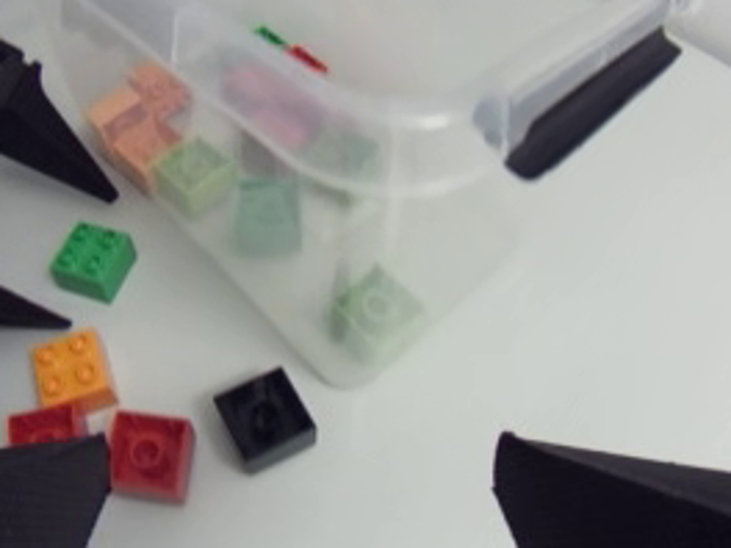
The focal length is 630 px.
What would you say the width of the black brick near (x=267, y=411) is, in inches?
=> 1.3 inches.
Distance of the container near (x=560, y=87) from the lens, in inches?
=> 5.6 inches.
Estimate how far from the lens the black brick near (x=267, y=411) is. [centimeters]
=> 25.5 centimeters.
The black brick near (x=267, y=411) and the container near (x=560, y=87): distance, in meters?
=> 0.171 meters.
